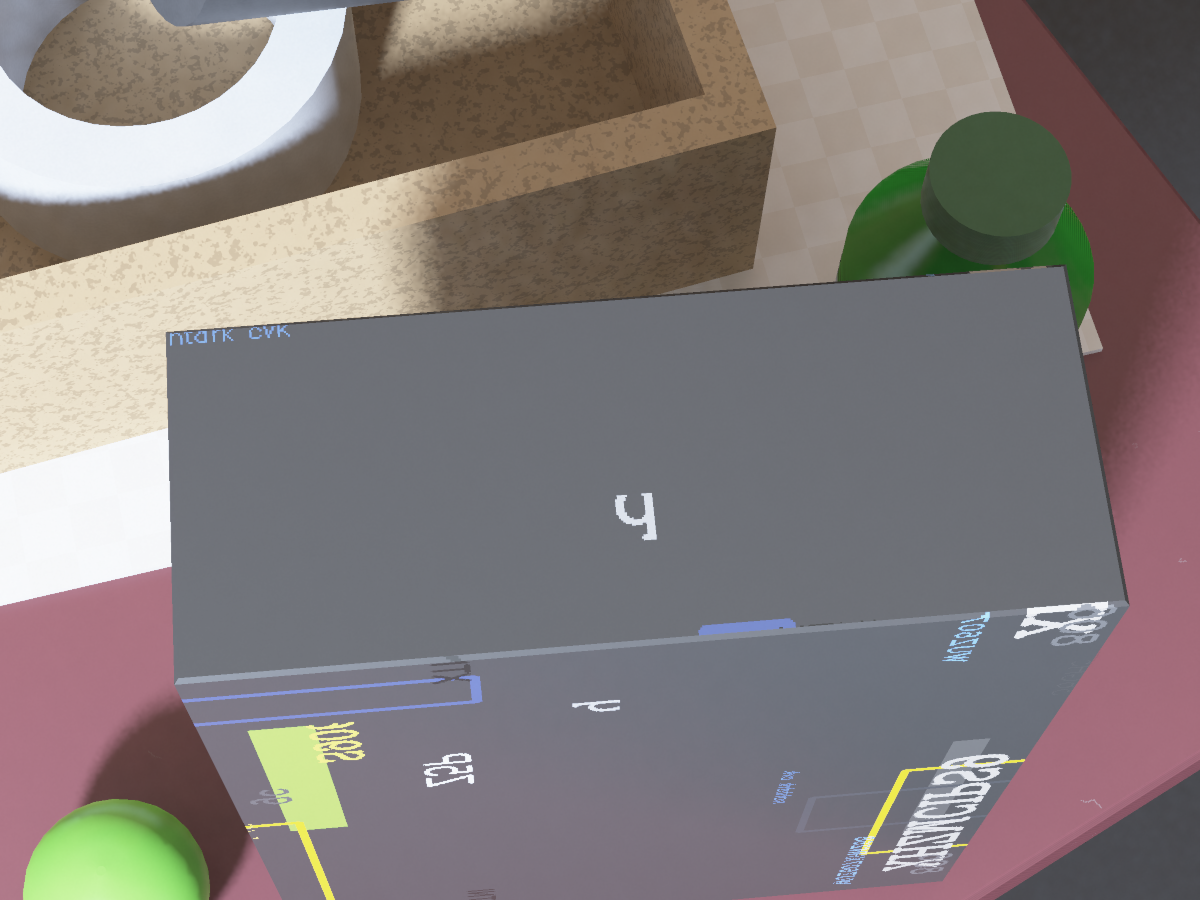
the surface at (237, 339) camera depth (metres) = 0.41
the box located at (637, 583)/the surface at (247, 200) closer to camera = box located at (637, 583)
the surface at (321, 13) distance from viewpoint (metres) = 0.62
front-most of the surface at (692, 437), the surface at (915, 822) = surface at (692, 437)
